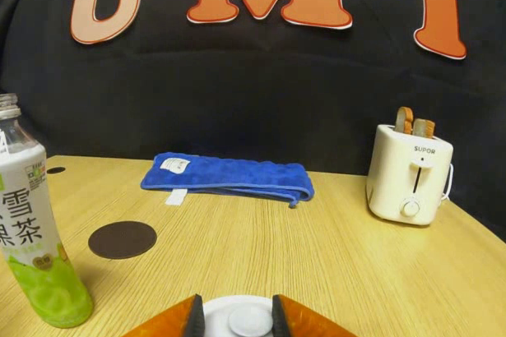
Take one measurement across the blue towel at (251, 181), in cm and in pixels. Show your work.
True span ≈ 34.0 cm
Edges: (148, 172), (312, 187)
Apparent span = √((312 − 148)² + (187 − 172)²) = 165 px
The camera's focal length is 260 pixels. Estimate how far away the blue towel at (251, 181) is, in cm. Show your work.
Depth = focal length × true span ÷ apparent span = 260 × 34.0 ÷ 165 = 53.6 cm
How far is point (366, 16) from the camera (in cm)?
43.5
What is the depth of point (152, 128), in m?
0.653
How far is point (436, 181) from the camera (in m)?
0.338
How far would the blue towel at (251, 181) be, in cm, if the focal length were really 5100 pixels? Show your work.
Depth = focal length × true span ÷ apparent span = 5100 × 34.0 ÷ 165 = 1050.9 cm
